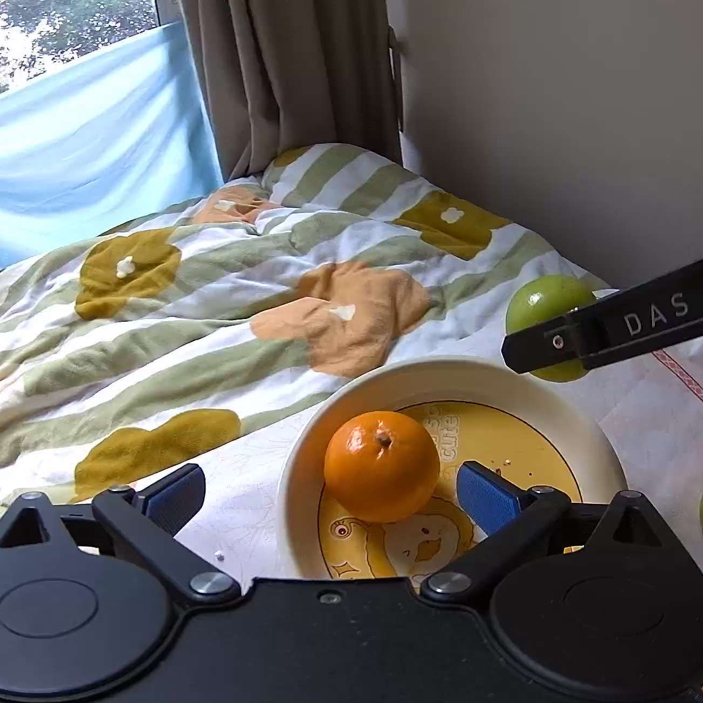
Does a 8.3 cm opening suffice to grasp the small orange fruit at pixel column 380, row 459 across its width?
Yes
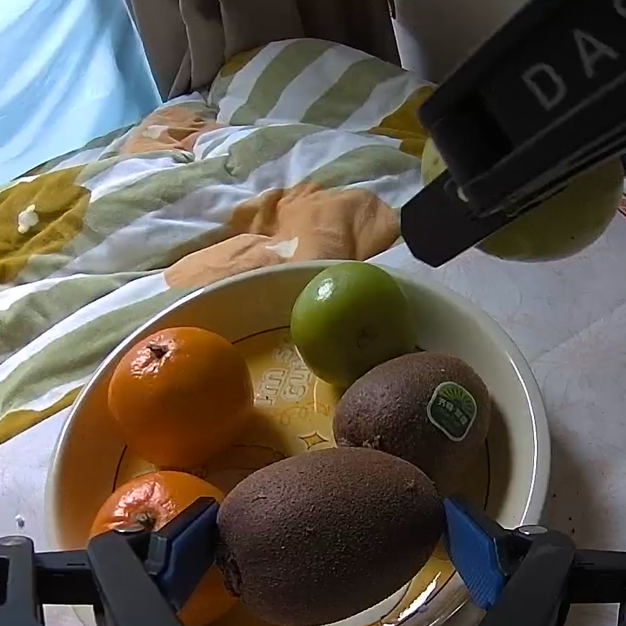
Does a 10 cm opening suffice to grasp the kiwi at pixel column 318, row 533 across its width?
Yes
